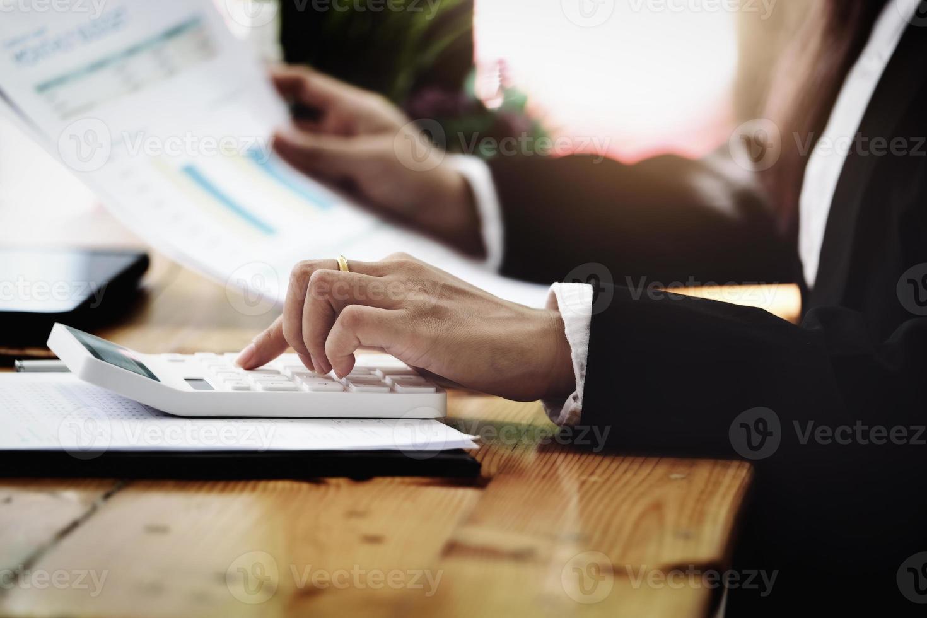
Work out how far the white shirt cuff at (577, 341) is from the camera's viewpoint. [m] Round it.

Approx. 0.53 m

What is the length of the white calculator at (251, 385) at its widest or tallest, whichever is longer? [m] Round it.

Approx. 0.17 m

distance the white calculator at (251, 385) and the white shirt cuff at (577, 341)
[m] Round it.

Approx. 0.14 m

